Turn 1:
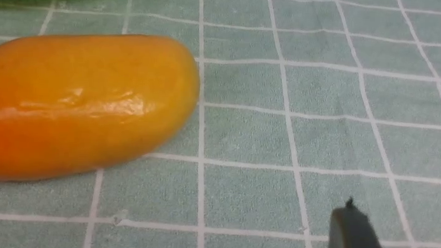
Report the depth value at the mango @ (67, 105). 23.1 centimeters
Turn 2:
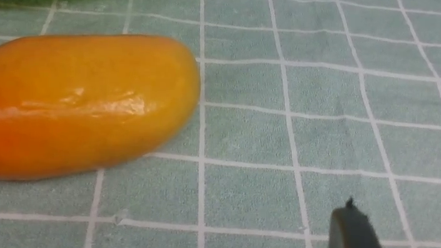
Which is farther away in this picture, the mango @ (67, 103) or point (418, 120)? point (418, 120)
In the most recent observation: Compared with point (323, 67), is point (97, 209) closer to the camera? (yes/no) yes
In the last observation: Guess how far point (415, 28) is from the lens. 39.2 centimeters
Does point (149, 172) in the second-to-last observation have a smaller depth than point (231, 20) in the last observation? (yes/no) yes
